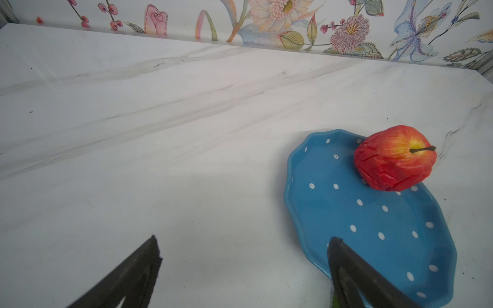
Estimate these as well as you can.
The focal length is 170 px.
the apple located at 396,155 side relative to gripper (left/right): right
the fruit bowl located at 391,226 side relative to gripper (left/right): right
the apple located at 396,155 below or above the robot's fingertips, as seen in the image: above
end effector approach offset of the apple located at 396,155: 94 mm
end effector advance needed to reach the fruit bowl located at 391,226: 81 mm
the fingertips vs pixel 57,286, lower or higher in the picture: higher
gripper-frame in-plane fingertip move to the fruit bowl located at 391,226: 173 mm right, 79 mm down
